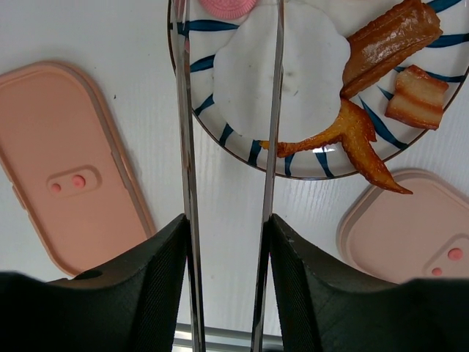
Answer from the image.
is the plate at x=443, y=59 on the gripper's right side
yes
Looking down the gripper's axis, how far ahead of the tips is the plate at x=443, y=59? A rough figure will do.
It's 11 cm.
